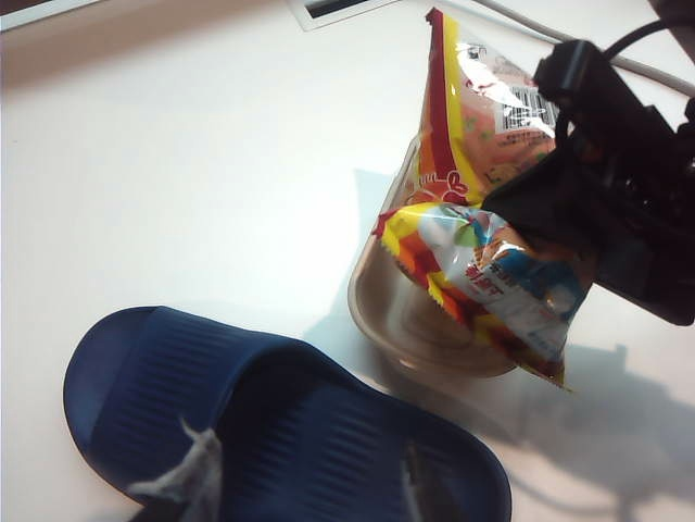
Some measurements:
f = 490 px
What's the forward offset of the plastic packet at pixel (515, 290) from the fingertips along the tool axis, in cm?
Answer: 10.6 centimetres more.
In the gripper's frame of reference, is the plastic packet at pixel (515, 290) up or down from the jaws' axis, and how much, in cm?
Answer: Move 2.8 centimetres down.
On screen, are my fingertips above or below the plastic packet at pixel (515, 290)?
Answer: The fingertips appear below the plastic packet at pixel (515, 290) in the frame.
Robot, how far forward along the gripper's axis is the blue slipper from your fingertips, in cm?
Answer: Estimated 13.5 centimetres.
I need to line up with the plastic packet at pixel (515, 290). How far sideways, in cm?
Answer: Probably 7.3 centimetres right.
